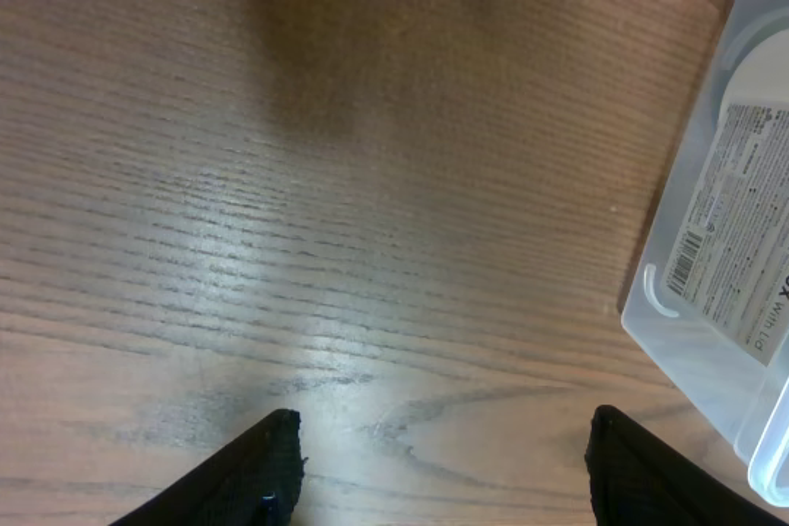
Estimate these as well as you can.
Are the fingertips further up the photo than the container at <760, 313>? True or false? False
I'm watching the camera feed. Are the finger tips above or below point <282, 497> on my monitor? Above
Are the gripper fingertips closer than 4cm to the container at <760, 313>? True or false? False
